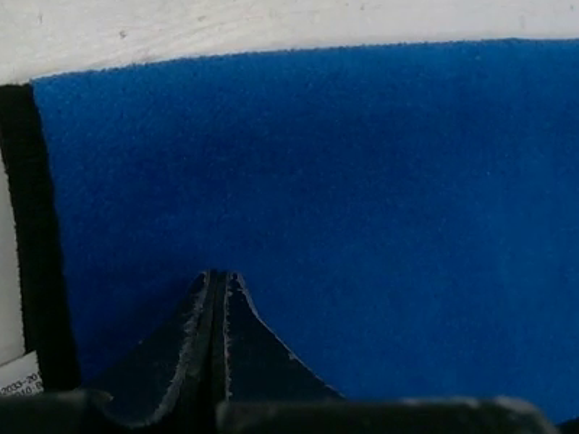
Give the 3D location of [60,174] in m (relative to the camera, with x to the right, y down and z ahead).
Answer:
(-0.057, -0.011, 0.136)

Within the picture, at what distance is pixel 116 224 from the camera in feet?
0.471

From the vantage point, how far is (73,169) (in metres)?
0.137

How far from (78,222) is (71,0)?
0.060 metres

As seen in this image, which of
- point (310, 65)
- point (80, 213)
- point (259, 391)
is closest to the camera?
point (259, 391)

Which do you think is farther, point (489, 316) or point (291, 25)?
point (489, 316)

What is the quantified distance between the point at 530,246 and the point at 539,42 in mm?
74

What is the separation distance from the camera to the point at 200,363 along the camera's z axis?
0.088 metres

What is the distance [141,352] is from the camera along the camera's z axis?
0.299ft

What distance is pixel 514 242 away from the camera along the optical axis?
0.669 feet

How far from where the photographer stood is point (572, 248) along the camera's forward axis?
21.7 centimetres

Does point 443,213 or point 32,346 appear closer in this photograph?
point 32,346

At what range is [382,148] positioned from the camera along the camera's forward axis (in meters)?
0.175

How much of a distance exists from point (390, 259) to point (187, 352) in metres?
0.102

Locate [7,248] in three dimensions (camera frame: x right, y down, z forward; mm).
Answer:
(-72, 8, 141)

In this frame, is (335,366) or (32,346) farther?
(335,366)

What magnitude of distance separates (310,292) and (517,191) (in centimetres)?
8.7

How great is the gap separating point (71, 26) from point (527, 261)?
0.556 ft

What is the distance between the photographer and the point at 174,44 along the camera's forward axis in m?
0.158

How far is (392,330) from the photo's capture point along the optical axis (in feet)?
0.601

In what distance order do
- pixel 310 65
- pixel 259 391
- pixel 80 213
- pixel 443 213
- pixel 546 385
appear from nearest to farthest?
1. pixel 259 391
2. pixel 80 213
3. pixel 310 65
4. pixel 443 213
5. pixel 546 385

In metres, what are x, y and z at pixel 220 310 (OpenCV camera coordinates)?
(-0.014, 0.018, 0.113)

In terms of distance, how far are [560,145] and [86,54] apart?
167mm
